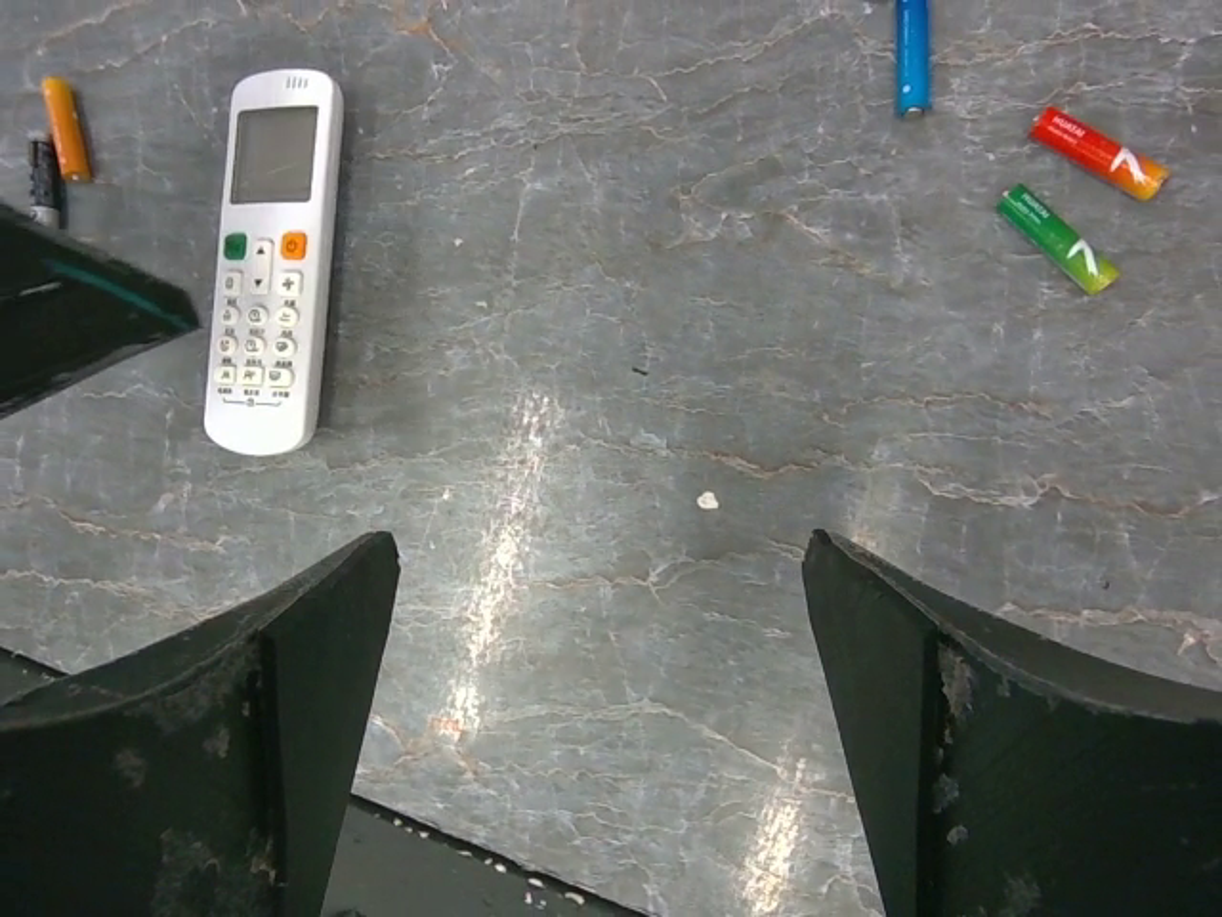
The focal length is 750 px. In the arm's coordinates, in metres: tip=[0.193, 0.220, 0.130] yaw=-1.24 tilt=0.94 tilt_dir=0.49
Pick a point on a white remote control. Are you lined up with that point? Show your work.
White remote control: at (287, 113)
Going straight down, the gripper lands at: (672, 524)
Offset right in the picture ≈ -0.139 m
Offset up in the picture ≈ 0.156 m
Picture right, in the arm's axes = (cos(yaw), sin(yaw)) = (cos(-1.24), sin(-1.24)) = (0.325, -0.946)
Picture up, in the arm's axes = (-sin(yaw), cos(yaw)) = (0.946, 0.325)
Move = offset right × picture right + offset up × picture up = -0.139 × (0.325, -0.946) + 0.156 × (0.946, 0.325) = (0.102, 0.182) m
Target = tip + move = (0.193, 0.220) + (0.102, 0.182) = (0.295, 0.402) m
Distance to move = √(0.102² + 0.182²) = 0.209 m
Lined up (within 0.02 m)? 0.209 ≥ 0.02, so no
